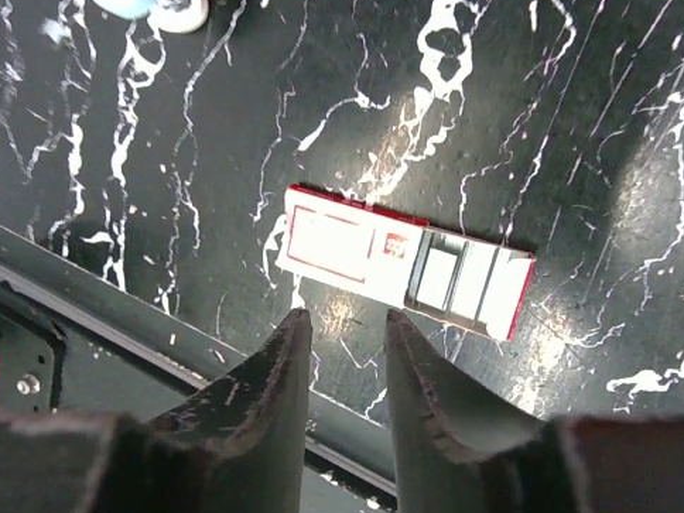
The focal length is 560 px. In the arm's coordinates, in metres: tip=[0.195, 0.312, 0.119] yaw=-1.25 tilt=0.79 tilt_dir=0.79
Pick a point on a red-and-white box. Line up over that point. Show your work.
Red-and-white box: pixel (404, 260)
Spot straight below the gripper: (449, 262)
Gap right in the picture: about -0.018 m
Gap up in the picture: about 0.000 m
Picture right, in the arm's axes = (cos(yaw), sin(yaw)) = (cos(-1.25), sin(-1.25)) = (0.315, -0.949)
Picture up, in the arm's axes = (-sin(yaw), cos(yaw)) = (0.949, 0.315)
Move = gap right * picture right + gap up * picture up = -0.018 * (0.315, -0.949) + 0.000 * (0.949, 0.315) = (-0.006, 0.017) m
Goal = tip + move = (0.195, 0.312) + (-0.006, 0.017) = (0.189, 0.329) m
Distance to move = sqrt((-0.006)^2 + 0.017^2) = 0.018 m
Lined up before the move (within 0.02 m)? 0.018 < 0.02, so yes
